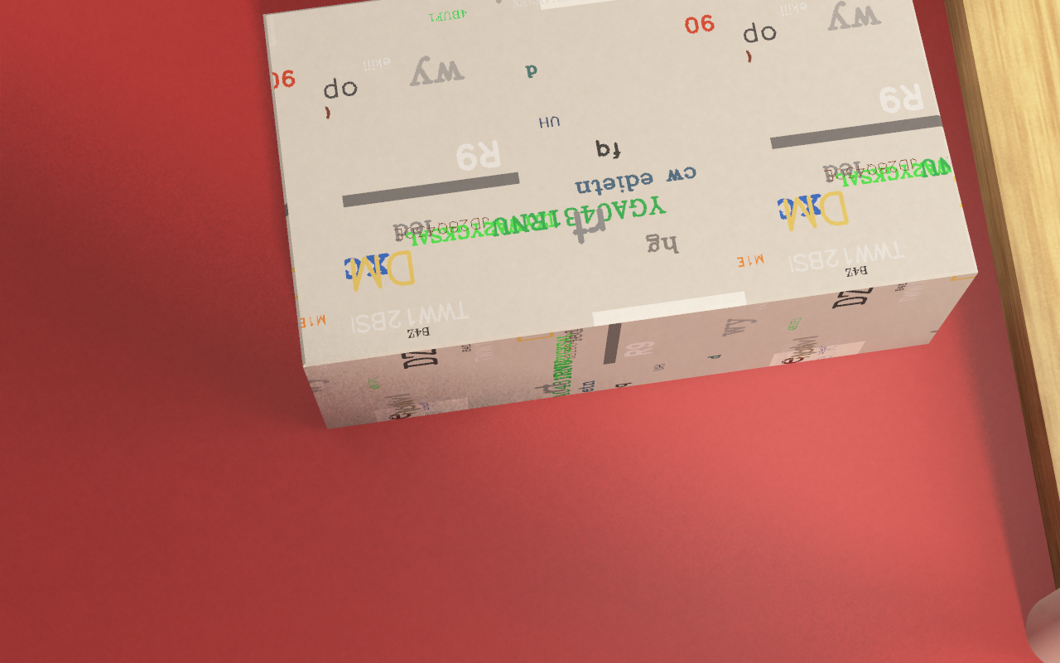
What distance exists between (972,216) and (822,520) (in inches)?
3.97

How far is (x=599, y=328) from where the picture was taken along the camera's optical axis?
443 millimetres

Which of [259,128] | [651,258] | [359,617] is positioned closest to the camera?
[651,258]

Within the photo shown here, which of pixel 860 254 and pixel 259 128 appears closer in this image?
pixel 860 254

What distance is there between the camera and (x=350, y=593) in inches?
18.83

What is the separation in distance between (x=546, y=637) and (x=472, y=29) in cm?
16.2

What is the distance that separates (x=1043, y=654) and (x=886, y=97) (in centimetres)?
15.1

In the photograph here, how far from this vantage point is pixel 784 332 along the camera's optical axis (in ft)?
1.54

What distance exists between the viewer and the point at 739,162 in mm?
454

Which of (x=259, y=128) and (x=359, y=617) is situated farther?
(x=259, y=128)

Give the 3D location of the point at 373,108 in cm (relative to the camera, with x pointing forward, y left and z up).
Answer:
(45.8, 4.0, 5.7)

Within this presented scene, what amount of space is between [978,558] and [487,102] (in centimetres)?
18.0

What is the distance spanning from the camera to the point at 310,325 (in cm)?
44.0

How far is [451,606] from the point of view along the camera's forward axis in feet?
1.57

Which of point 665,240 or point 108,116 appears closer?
point 665,240

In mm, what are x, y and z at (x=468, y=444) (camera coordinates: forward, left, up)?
(491, 17, -31)

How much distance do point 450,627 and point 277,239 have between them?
12.2 centimetres

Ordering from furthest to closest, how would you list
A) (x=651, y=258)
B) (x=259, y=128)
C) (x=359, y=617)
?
(x=259, y=128) → (x=359, y=617) → (x=651, y=258)

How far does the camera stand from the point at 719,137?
0.46 m

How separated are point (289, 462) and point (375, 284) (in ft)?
0.24

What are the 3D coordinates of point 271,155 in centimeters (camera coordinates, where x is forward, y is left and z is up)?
(51.8, 7.5, 5.1)

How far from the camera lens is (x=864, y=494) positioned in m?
0.49

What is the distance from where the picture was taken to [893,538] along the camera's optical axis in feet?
1.59
